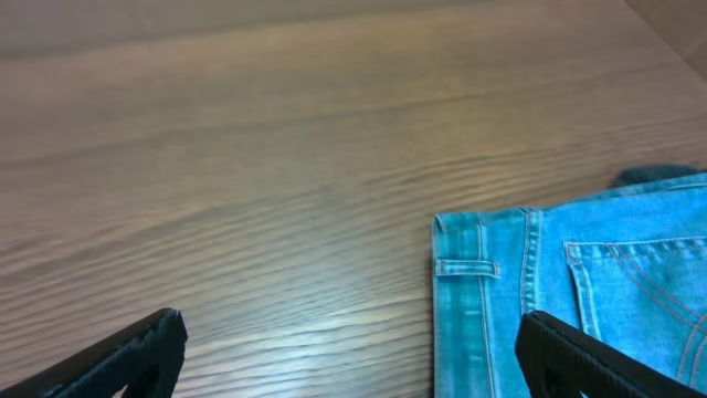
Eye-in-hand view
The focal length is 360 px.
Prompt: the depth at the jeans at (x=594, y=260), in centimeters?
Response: About 27.0 centimeters.

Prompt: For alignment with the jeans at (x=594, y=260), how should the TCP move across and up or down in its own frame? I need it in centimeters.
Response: 18.5 centimeters right / 8.4 centimeters down.

